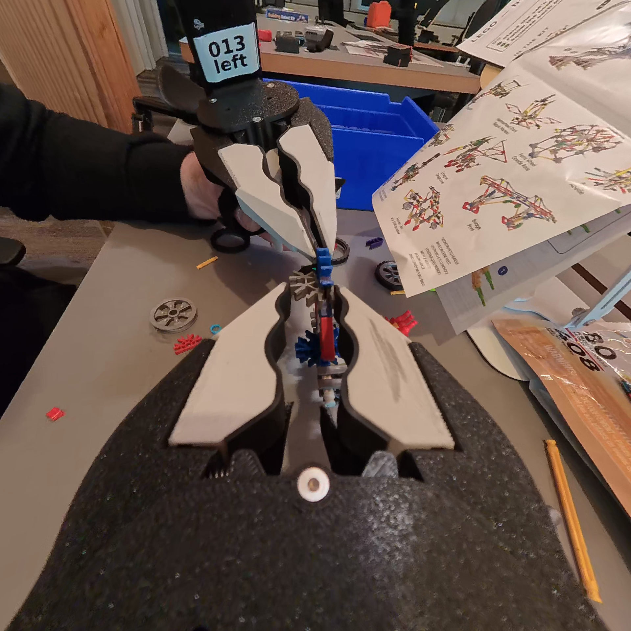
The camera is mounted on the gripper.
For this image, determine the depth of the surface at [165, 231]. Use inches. ~12.6 in.
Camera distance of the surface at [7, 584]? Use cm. ~13.1 cm.
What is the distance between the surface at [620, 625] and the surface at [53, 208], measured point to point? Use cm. ~55.2 cm.
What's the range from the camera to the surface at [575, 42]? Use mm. ~198 mm.
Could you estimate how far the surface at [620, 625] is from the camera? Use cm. ~14.3 cm.
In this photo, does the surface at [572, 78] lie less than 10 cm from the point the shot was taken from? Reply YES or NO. NO.
